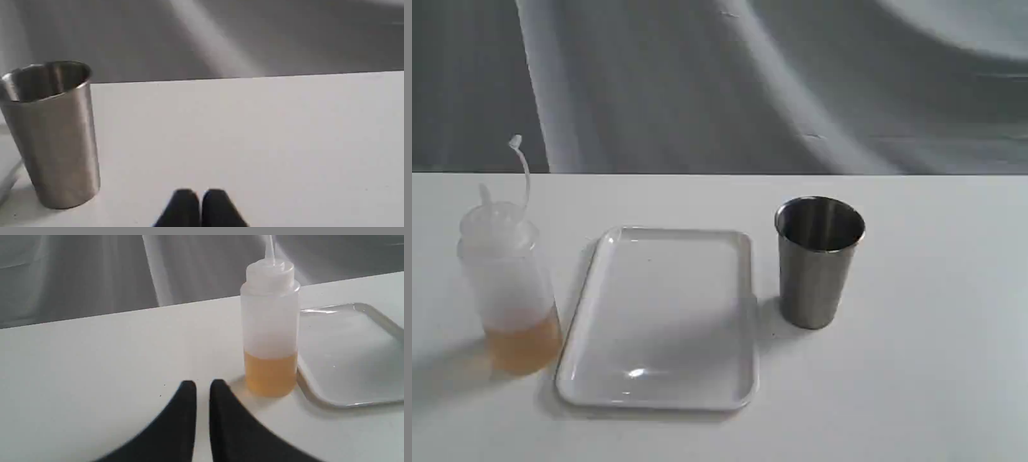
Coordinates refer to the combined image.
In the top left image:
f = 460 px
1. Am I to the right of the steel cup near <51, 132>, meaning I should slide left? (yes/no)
Yes
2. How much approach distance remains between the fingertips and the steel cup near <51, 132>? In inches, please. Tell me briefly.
10.4 inches in the pointing direction.
